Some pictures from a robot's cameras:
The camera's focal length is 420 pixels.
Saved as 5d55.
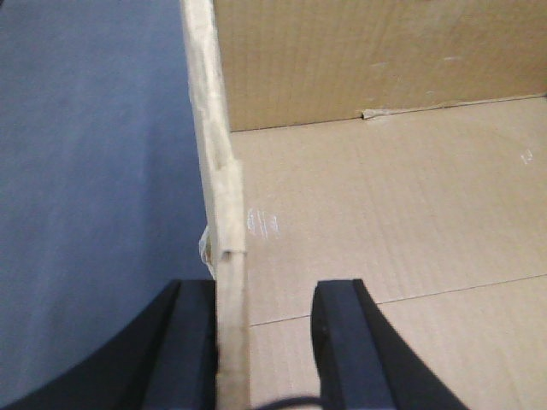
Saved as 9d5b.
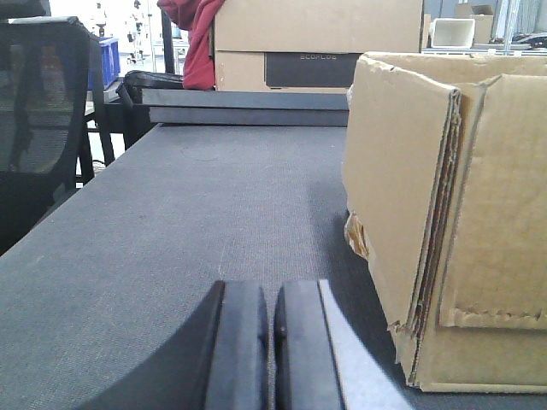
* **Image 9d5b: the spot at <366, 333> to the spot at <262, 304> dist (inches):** 10.5
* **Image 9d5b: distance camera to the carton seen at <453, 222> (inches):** 9.1
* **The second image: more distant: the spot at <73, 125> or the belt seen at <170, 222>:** spot at <73, 125>
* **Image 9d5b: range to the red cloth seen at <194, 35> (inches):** 38.1
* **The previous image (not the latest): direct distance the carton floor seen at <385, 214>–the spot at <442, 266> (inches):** 2.0
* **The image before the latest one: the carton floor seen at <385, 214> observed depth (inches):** 12.3
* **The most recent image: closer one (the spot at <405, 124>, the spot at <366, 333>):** spot at <405, 124>
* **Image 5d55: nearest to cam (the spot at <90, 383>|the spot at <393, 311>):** spot at <90, 383>
